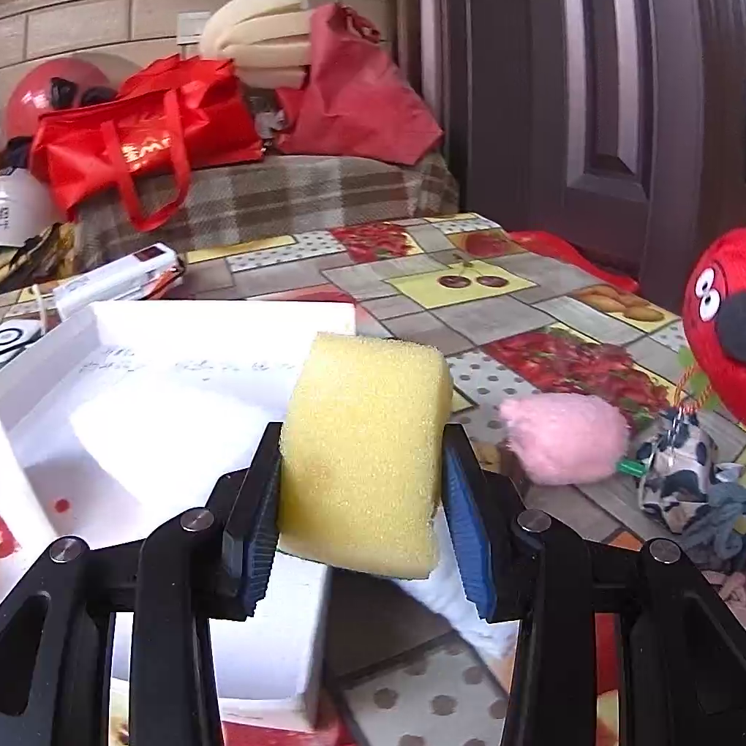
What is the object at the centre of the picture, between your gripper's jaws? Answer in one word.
Sponge
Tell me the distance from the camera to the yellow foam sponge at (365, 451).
0.105 m
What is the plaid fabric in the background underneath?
Red bags
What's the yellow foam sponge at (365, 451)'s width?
0.039 m
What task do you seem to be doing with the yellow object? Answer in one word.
Grasping
